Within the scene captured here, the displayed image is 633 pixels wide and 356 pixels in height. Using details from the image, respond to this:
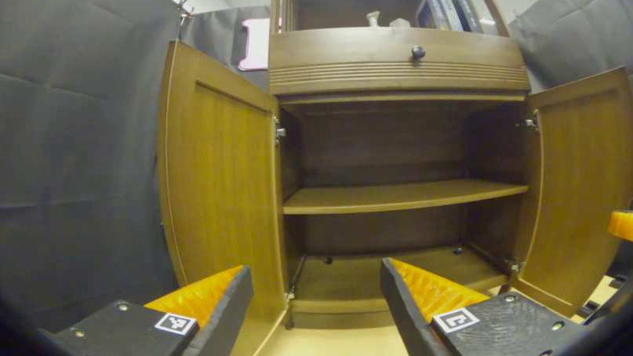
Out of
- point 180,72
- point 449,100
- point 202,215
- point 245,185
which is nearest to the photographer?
point 180,72

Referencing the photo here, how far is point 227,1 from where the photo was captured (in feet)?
6.896

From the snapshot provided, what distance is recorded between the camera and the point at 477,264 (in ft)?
2.006

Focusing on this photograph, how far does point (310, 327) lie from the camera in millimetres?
536

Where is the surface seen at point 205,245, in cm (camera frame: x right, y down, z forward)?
(-12.0, 8.8, 25.1)

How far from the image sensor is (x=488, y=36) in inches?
15.09

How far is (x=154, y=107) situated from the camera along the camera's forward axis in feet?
2.873

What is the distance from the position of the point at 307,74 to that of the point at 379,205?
31.3 centimetres

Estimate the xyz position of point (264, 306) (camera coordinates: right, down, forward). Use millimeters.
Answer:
(-91, 274, 401)

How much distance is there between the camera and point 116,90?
0.679m

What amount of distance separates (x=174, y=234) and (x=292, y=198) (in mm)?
384

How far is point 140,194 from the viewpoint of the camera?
80.6cm

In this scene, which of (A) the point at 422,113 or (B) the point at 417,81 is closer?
(B) the point at 417,81

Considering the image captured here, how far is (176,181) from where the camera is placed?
0.206 meters

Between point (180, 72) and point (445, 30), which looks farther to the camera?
point (445, 30)

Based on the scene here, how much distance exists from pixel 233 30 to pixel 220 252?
1210 mm

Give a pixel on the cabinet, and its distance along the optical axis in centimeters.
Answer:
(397,67), 41.5 centimeters

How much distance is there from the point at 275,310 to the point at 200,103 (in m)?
0.462
